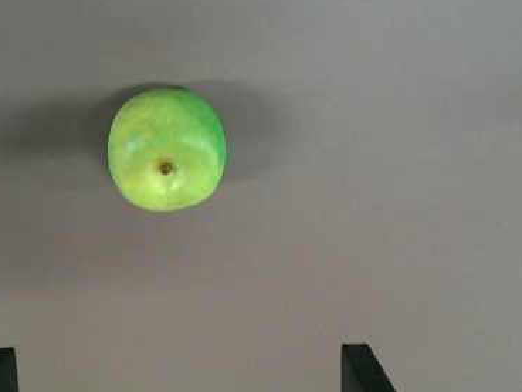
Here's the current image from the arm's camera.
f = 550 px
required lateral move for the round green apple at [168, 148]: Left.
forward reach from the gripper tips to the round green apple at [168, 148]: 18.8 centimetres.
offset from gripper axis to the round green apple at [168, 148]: 1.7 centimetres left / 4.3 centimetres up.
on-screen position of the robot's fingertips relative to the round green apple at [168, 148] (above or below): Below.
